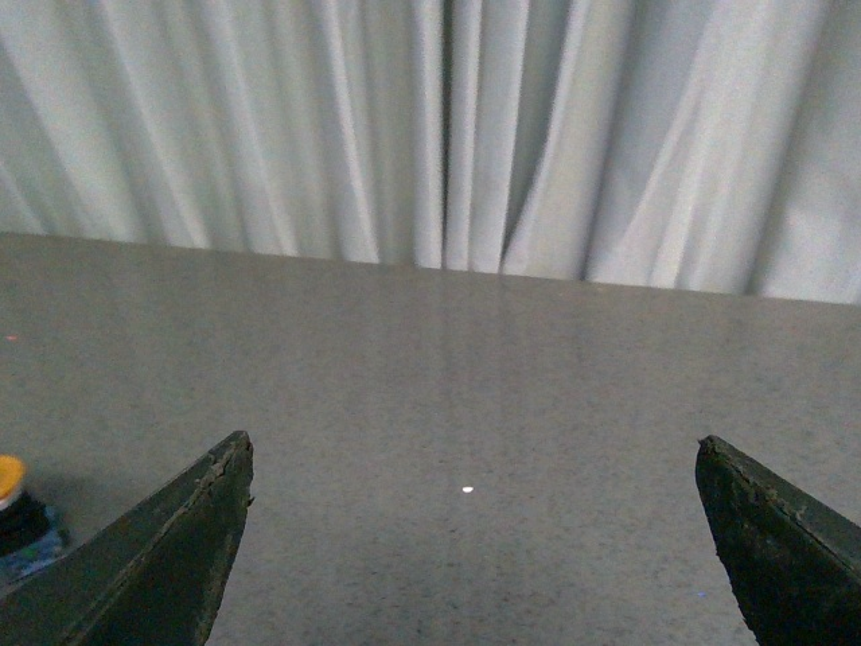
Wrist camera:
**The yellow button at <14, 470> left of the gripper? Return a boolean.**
True

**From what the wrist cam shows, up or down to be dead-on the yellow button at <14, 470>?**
down

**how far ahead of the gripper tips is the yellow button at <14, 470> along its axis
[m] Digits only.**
0.157

